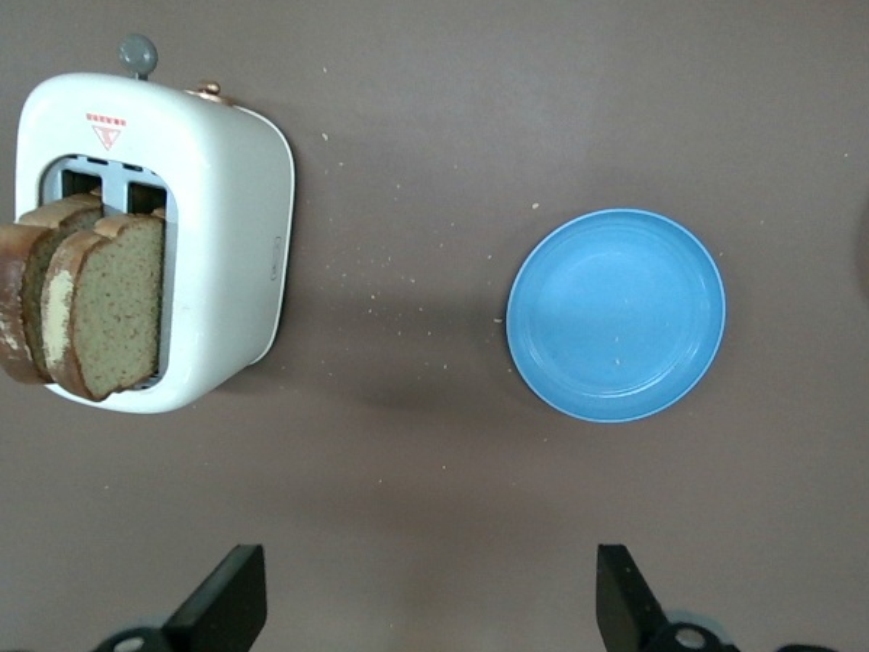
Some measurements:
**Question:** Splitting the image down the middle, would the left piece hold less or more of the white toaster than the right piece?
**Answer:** More.

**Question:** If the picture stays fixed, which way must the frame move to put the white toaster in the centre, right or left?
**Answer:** Left.

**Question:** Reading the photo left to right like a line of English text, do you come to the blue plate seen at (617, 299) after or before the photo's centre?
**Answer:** After.

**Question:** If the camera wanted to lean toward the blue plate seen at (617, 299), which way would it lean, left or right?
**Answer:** Right.

